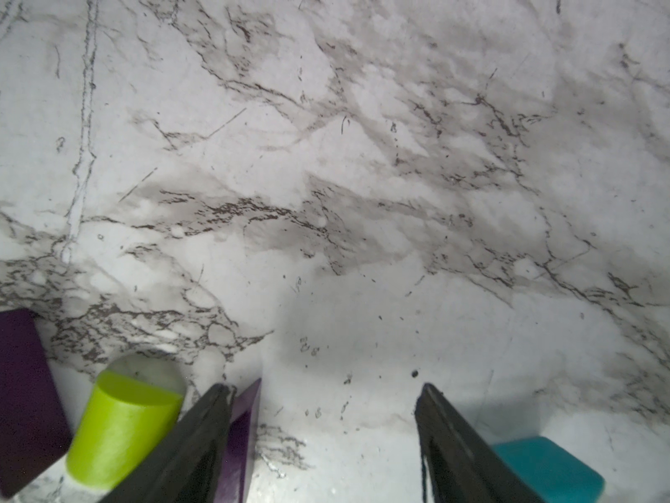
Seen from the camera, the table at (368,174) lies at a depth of 13.9 cm.
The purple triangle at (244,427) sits 10.4 cm from the camera.
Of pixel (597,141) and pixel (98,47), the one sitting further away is pixel (597,141).
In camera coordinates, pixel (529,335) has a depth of 14.3 cm.
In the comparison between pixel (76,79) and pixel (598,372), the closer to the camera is pixel (76,79).
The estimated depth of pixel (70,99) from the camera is 12.4 cm.
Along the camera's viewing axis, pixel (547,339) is 14.4 cm out.
